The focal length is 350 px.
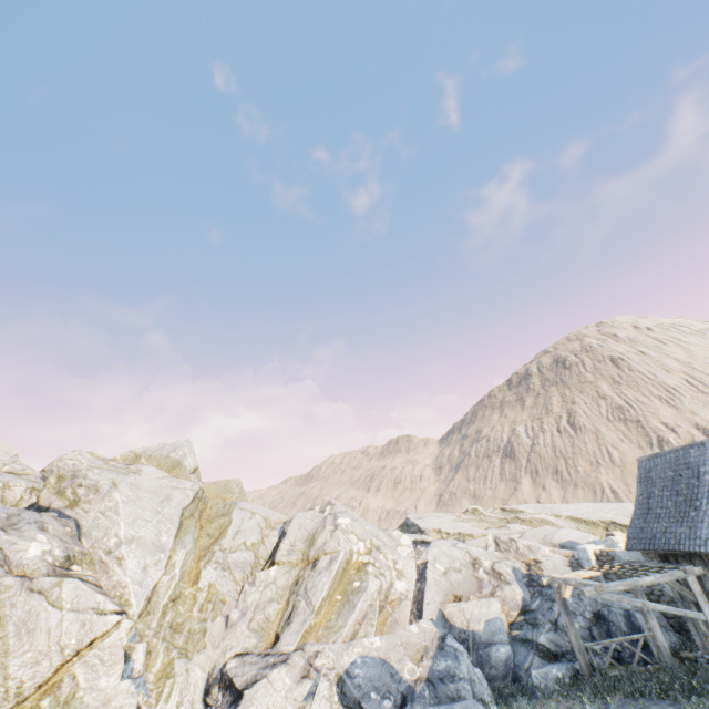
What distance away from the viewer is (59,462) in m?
17.8

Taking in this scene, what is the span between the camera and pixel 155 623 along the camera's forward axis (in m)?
13.2

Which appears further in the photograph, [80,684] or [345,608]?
[345,608]

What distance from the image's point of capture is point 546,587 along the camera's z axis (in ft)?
54.7

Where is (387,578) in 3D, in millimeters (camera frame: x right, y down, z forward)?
(1456, 9992, 15789)

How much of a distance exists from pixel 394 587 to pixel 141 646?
32.2 feet

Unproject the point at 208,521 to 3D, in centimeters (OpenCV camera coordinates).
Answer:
(-792, 907, 1928)

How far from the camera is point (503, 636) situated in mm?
14070

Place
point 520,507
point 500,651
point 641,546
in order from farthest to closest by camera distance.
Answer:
point 520,507 > point 500,651 > point 641,546

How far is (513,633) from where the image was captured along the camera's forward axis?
47.5 feet

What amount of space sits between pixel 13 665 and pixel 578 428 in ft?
258

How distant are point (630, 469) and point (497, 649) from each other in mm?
55110

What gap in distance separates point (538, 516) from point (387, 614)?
18624 mm

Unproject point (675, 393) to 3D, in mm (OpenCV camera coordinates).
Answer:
(57165, 7010, 63188)

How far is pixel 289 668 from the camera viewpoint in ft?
38.7

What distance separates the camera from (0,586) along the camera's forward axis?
11.7m

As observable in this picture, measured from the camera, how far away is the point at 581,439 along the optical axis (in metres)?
65.7

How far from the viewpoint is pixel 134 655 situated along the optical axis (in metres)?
11.8

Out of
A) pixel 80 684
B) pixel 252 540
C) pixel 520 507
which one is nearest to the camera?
pixel 80 684

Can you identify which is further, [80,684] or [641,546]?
[641,546]

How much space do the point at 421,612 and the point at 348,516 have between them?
5606 millimetres

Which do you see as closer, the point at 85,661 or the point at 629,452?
the point at 85,661

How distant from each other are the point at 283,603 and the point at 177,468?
9.87 metres
